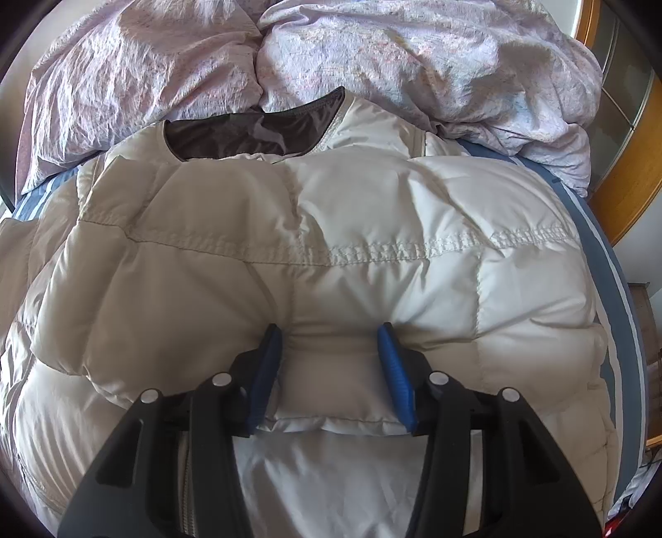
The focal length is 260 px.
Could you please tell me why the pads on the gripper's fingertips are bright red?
They're actually blue, not red.
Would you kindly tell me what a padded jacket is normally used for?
It is normally worn to keep a person warm in cold weather.
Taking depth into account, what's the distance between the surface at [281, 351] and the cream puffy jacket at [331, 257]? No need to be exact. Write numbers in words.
Five centimetres.
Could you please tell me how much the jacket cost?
Sorry, I can't tell from the photo.
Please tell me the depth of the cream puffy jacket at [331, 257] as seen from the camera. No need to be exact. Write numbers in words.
Eleven centimetres.
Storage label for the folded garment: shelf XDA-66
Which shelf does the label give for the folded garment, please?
Shelf XDA-66.
